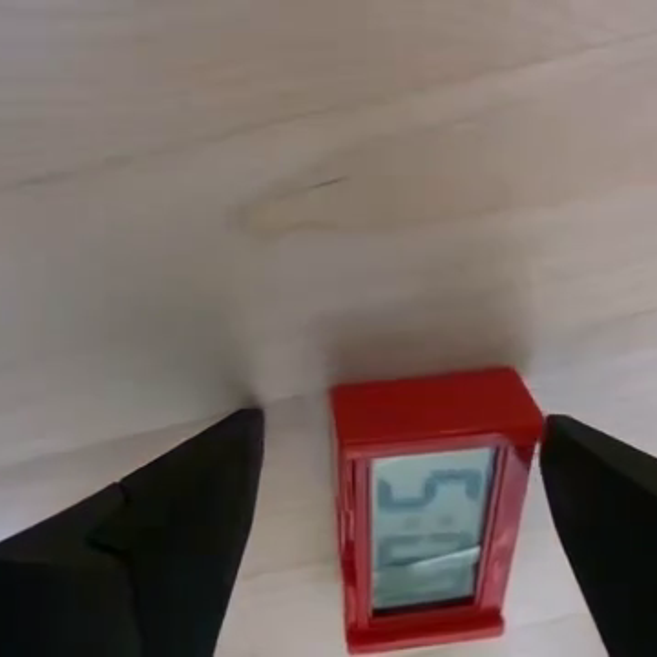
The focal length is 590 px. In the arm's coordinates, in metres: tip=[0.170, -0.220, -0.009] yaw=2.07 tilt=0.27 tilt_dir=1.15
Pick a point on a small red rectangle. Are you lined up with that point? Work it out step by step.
Small red rectangle: at (435, 511)
Going straight down, the gripper lands at: (397, 437)
Error right in the picture ≈ 0.005 m
Error up in the picture ≈ -0.011 m
Picture right, in the arm's axes = (cos(yaw), sin(yaw)) = (cos(2.07), sin(2.07)) = (-0.479, 0.878)
Picture up, in the arm's axes = (-sin(yaw), cos(yaw)) = (-0.878, -0.479)
Move = error right * picture right + error up * picture up = 0.005 * (-0.479, 0.878) + (-0.011) * (-0.878, -0.479) = (0.007, 0.010) m
Target = tip + move = (0.170, -0.220) + (0.007, 0.010) = (0.177, -0.210) m
Length of the move = sqrt(0.007^2 + 0.010^2) = 0.012 m
Lined up (within 0.02 m)? 0.012 < 0.02, so yes
